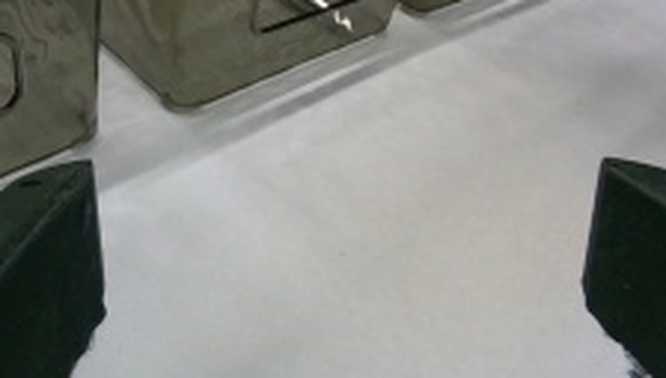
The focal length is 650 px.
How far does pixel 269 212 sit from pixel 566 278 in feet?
0.392

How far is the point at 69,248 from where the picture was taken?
0.088m

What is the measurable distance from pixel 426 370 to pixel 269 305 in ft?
0.182

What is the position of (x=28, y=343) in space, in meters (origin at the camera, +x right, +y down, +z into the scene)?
(-0.036, 0.018, 0.075)

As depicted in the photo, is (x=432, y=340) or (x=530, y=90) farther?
(x=530, y=90)

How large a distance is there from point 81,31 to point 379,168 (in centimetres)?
13.3

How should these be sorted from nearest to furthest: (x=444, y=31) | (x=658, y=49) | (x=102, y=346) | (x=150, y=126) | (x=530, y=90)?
(x=102, y=346) < (x=150, y=126) < (x=530, y=90) < (x=444, y=31) < (x=658, y=49)

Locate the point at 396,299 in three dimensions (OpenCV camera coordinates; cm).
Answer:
(2.2, 3.9, 23.3)

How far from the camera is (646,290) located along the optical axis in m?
0.088

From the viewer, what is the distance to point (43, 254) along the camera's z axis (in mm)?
79

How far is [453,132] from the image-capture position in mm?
311

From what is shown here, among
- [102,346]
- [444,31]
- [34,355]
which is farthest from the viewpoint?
[444,31]

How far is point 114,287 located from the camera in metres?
0.206

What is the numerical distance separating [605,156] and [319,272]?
0.580 ft

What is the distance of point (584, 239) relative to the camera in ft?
0.918

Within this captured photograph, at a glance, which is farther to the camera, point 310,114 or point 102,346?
point 310,114

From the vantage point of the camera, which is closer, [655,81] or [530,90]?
[530,90]

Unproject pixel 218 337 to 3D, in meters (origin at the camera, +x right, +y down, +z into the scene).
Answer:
(-0.036, 0.046, 0.203)

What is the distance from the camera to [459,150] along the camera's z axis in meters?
0.302

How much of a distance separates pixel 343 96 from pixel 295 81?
0.078 feet

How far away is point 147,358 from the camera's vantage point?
0.192m

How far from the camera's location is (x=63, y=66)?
0.697 ft
